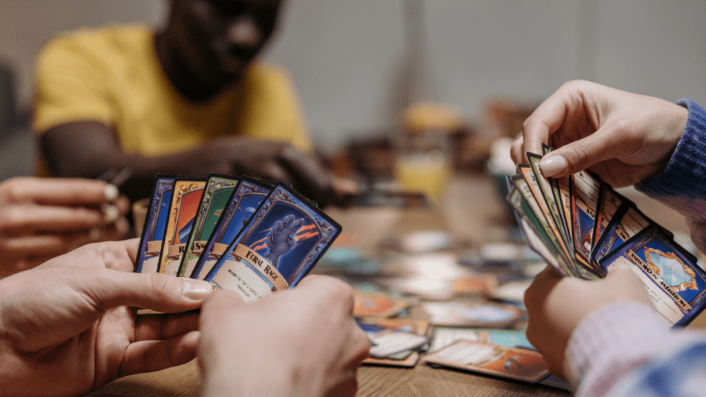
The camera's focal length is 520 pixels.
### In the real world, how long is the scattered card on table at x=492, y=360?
8.0 cm.

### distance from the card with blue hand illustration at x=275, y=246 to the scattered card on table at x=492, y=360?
15.9 cm.

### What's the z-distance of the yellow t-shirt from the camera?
82.6 cm.

